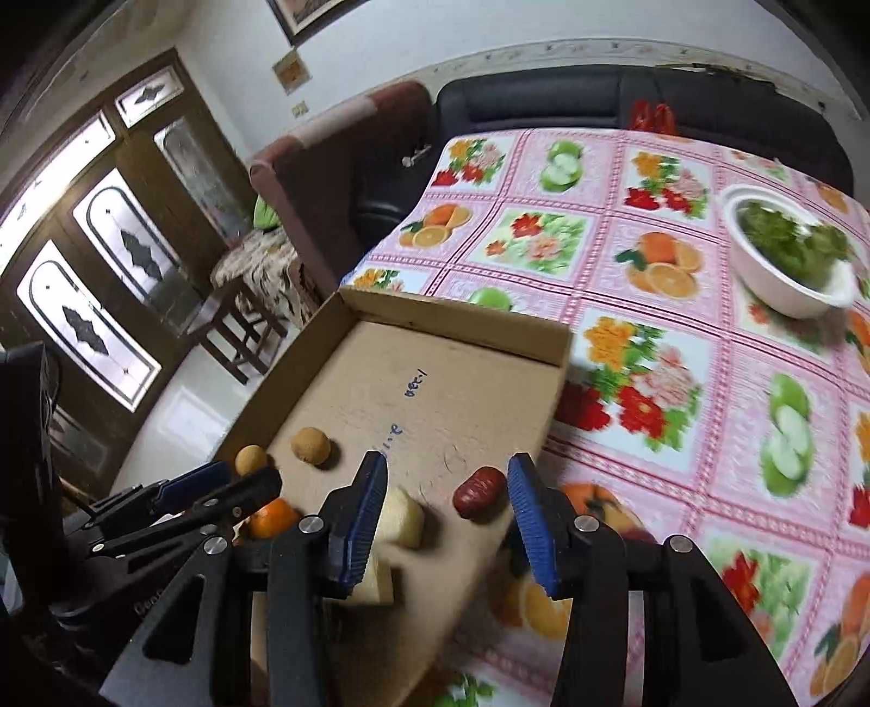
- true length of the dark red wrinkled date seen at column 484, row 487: 3.1 cm.
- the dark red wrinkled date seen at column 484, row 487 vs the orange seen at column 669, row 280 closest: The dark red wrinkled date.
